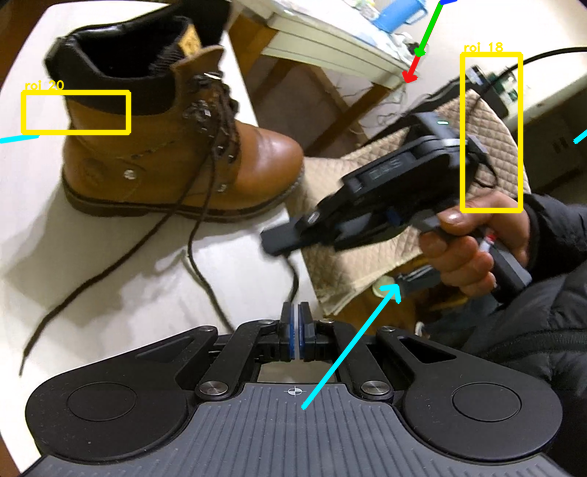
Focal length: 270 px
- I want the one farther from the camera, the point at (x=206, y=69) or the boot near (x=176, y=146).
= boot near (x=176, y=146)
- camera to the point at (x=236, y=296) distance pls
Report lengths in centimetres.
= 26
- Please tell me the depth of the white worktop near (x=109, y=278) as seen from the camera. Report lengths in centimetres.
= 19
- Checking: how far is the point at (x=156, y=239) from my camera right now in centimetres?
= 23
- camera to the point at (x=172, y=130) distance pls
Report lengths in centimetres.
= 16
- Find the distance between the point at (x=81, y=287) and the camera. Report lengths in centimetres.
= 17
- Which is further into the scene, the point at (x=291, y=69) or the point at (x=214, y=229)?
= point at (x=291, y=69)
